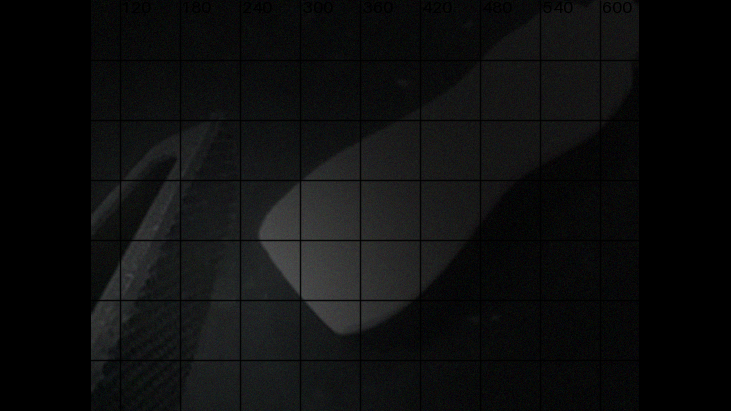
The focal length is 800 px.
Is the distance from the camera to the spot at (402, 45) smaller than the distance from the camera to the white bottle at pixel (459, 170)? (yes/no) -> No.
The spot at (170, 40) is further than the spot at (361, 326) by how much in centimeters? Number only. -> 11.3
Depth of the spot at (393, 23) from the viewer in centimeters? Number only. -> 31.4
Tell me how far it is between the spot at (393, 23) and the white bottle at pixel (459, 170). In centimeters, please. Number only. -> 10.6
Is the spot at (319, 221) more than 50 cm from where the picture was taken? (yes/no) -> No.
